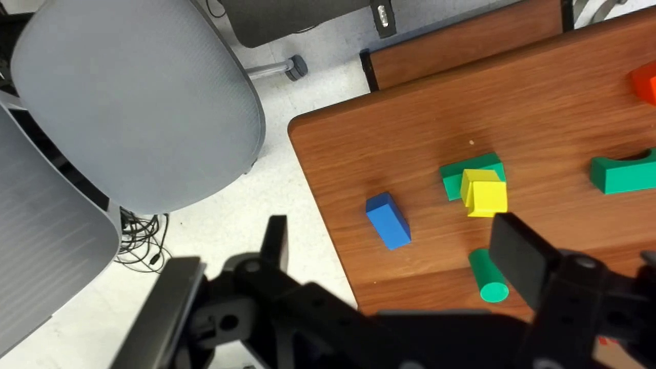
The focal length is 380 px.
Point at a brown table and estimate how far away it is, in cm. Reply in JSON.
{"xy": [558, 97], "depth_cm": 37.1}
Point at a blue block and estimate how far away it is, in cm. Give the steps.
Position in the image: (388, 223)
Endpoints: (373, 197), (403, 245)
Size in the image = sqrt((403 - 373)^2 + (245 - 197)^2) = 57 px
Actual size: about 6.7 cm
Depth = focal length * actual size / size in the image = 380 * 6.7 / 57 = 44.7 cm
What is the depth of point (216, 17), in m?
1.104
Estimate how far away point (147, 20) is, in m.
0.701
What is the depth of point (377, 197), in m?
0.449
